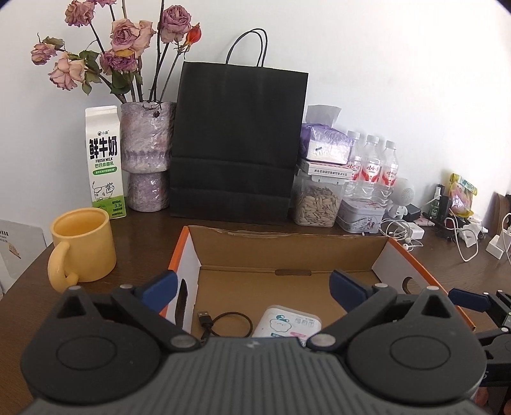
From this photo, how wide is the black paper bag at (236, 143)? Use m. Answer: 0.252 metres
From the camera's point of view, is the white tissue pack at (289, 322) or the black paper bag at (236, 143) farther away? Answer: The black paper bag
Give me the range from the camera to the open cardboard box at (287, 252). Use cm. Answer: 34.6 centimetres
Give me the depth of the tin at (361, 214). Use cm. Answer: 50.7 centimetres
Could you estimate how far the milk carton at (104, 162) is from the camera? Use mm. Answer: 391 millimetres
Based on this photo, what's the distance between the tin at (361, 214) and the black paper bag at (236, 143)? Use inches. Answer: 12.4 inches
